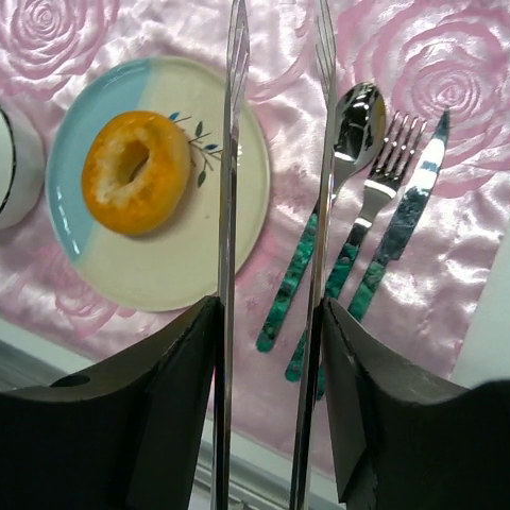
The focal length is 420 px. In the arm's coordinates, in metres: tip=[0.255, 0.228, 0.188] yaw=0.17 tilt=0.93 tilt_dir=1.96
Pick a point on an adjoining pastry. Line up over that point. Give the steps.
Adjoining pastry: at (136, 165)
Where the gripper would land: (341, 285)
Offset right in the picture ≈ -0.158 m
Offset up in the picture ≈ 0.092 m
Picture right, in the arm's axes = (cos(yaw), sin(yaw)) = (cos(0.17), sin(0.17)) = (0.986, 0.169)
Picture up, in the arm's axes = (-sin(yaw), cos(yaw)) = (-0.169, 0.986)
Move = offset right × picture right + offset up × picture up = -0.158 × (0.986, 0.169) + 0.092 × (-0.169, 0.986) = (-0.171, 0.064) m
Target = tip + move = (0.255, 0.228) + (-0.171, 0.064) = (0.084, 0.292) m
Distance to move = √((-0.171)² + 0.064²) = 0.183 m
Lined up already (within 0.02 m)? 0.183 ≥ 0.02, so no
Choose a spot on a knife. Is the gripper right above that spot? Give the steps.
Knife: at (420, 186)
Where the gripper would land: (341, 285)
Offset right in the picture ≈ 0.055 m
Offset up in the picture ≈ 0.072 m
Picture right, in the arm's axes = (cos(yaw), sin(yaw)) = (cos(0.17), sin(0.17)) = (0.986, 0.169)
Picture up, in the arm's axes = (-sin(yaw), cos(yaw)) = (-0.169, 0.986)
Move = offset right × picture right + offset up × picture up = 0.055 × (0.986, 0.169) + 0.072 × (-0.169, 0.986) = (0.042, 0.080) m
Target = tip + move = (0.255, 0.228) + (0.042, 0.080) = (0.297, 0.308) m
Distance to move = √(0.042² + 0.080²) = 0.090 m
Lined up (within 0.02 m)? 0.090 ≥ 0.02, so no
